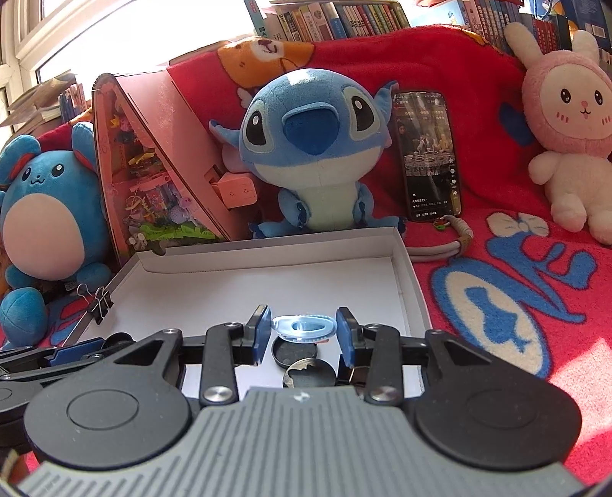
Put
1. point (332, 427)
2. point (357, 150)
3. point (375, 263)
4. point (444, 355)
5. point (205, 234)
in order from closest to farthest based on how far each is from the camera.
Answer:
point (332, 427), point (444, 355), point (357, 150), point (375, 263), point (205, 234)

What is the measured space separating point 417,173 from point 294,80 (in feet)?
0.605

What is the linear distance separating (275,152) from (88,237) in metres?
0.258

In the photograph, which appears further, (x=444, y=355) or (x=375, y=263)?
(x=375, y=263)

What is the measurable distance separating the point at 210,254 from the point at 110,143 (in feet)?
0.547

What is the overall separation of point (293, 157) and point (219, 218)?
0.342 ft

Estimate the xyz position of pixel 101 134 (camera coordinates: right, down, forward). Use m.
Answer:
(-0.211, -0.115, 0.230)

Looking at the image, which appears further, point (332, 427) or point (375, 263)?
point (375, 263)

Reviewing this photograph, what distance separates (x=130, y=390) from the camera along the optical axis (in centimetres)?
5.1

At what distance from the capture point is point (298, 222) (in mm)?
277

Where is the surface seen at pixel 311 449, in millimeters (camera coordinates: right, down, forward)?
(2, 37, 41)

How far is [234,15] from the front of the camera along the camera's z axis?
0.435 metres

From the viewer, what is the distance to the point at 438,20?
305mm

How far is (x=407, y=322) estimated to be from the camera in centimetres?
20.2

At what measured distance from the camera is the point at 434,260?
0.843 ft

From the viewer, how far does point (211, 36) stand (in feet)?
1.502

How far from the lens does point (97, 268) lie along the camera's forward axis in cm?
30.9

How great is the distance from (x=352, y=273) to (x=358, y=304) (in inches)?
1.53

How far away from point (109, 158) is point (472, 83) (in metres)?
0.446

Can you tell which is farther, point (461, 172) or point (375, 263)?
point (461, 172)

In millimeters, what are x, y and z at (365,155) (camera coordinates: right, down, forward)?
(59, -82, 253)

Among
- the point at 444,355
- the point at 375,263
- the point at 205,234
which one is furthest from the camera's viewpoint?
the point at 205,234

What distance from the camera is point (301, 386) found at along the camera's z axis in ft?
0.514
